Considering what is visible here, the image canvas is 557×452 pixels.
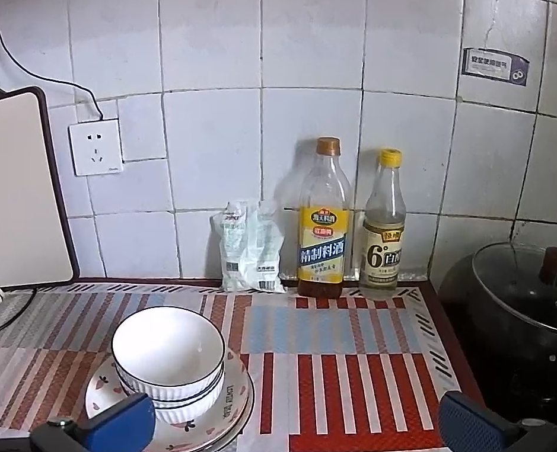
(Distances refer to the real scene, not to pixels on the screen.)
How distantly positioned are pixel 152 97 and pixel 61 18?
20.9 centimetres

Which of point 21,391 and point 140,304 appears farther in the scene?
point 140,304

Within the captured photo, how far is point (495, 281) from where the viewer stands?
25.92 inches

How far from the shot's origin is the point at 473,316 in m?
0.605

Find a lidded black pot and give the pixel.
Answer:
(540,301)

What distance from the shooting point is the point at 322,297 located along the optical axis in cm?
72.6

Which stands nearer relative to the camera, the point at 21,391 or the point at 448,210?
the point at 21,391

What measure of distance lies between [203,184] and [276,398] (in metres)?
0.363

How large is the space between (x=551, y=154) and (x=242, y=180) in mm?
539

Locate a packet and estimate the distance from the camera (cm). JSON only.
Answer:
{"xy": [252, 251], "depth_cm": 72.4}

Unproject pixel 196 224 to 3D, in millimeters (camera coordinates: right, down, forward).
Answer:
(-140, -4, 749)

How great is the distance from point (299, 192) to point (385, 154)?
15.5 centimetres

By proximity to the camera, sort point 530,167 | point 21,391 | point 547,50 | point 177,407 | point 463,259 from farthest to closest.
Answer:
point 463,259 → point 530,167 → point 547,50 → point 21,391 → point 177,407

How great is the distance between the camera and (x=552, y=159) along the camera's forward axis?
2.206ft

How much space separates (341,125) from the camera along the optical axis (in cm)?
67.1

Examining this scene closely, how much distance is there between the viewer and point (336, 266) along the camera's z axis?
698 mm

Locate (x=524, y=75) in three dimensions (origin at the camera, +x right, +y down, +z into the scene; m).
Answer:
(0.392, -0.262, 0.616)

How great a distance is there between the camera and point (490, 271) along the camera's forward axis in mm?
655

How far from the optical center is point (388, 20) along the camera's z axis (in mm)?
598
